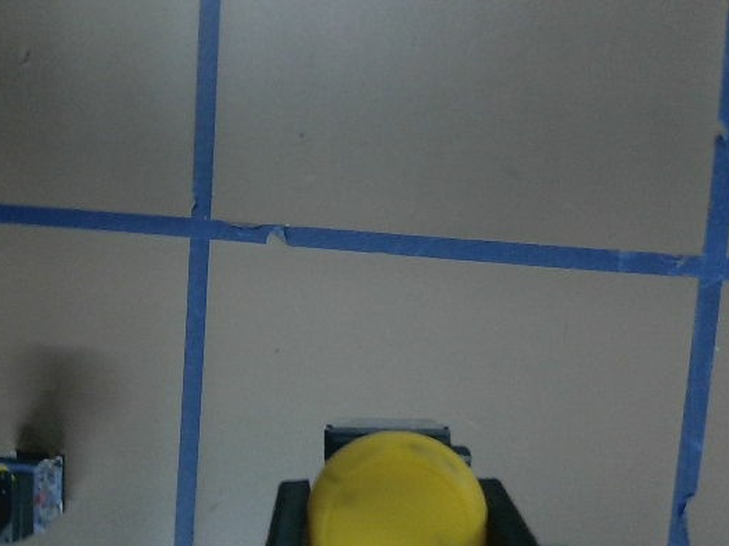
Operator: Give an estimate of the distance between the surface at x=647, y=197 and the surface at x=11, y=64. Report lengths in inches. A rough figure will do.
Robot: Estimated: 12in.
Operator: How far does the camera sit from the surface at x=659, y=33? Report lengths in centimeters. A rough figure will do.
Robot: Looks like 29cm.
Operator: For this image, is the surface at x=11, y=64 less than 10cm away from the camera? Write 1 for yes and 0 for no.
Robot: 0
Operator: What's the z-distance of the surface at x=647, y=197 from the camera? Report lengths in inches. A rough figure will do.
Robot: Depth: 12in.
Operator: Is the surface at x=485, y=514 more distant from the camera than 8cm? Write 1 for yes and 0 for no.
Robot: 1
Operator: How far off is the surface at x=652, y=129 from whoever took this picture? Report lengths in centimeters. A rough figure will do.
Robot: Depth: 30cm.
